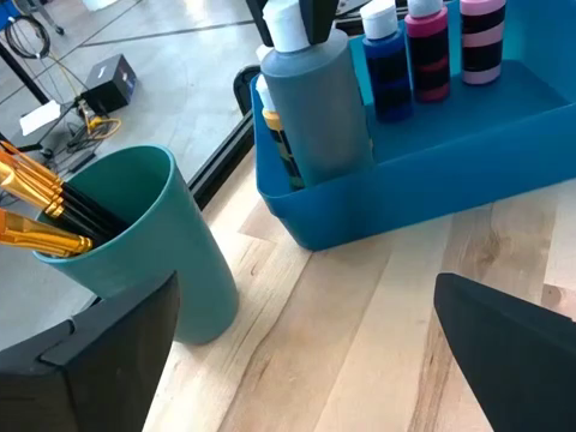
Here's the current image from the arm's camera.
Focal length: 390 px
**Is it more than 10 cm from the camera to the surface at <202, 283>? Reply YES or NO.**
YES

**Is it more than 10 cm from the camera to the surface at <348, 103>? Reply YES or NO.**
YES

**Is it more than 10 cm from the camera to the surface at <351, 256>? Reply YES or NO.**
YES

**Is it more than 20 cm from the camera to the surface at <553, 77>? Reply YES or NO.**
YES

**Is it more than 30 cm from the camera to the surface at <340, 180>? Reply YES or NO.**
NO

